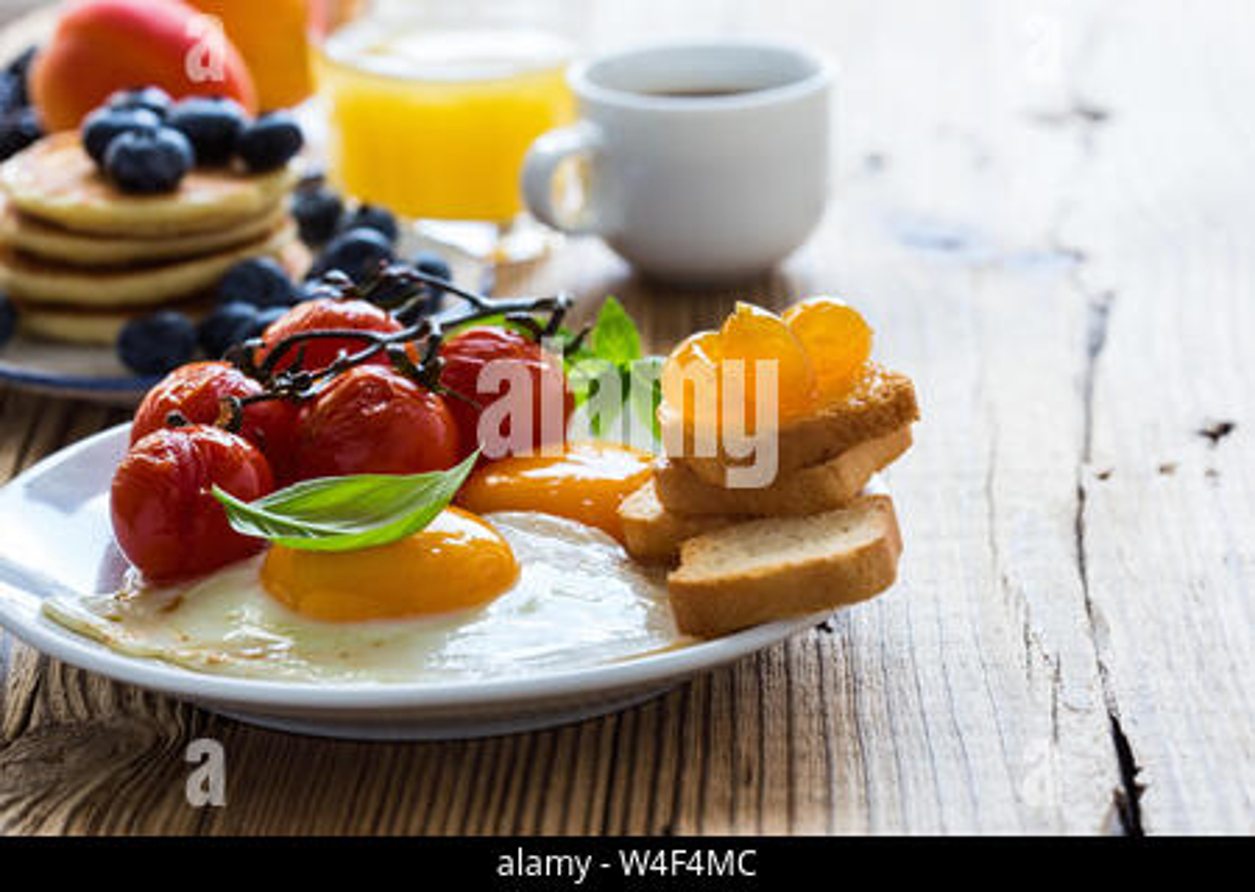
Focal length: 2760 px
the pancake at column 121, row 316 longest visible dimension:
0.076 m.
the roasted cherry tomato at column 207, row 405 longest visible dimension:
0.032 m.
the fried egg at column 402, row 606 camera depth:
0.540 m.
the white coffee cup width estimate:
0.067 m.
